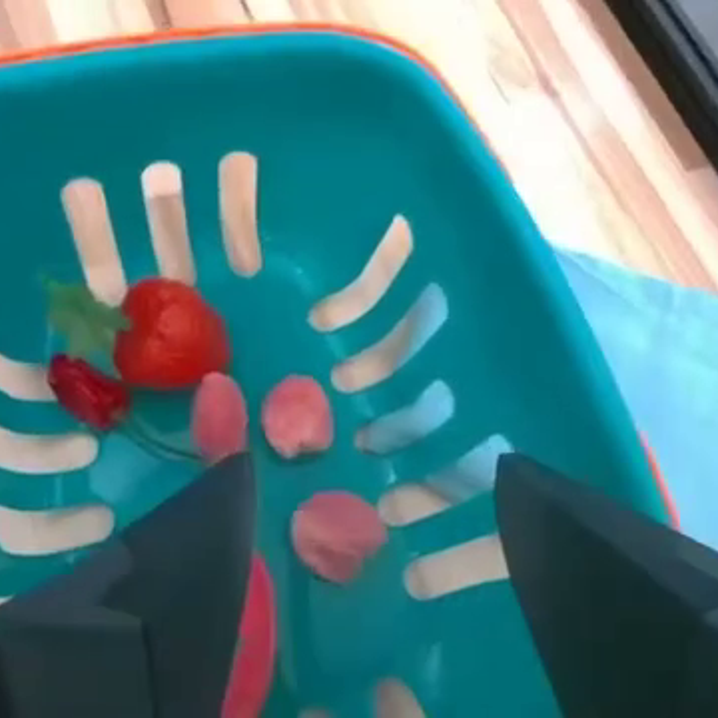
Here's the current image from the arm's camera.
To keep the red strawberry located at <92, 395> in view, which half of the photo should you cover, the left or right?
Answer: right
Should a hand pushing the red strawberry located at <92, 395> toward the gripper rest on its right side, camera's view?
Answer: no
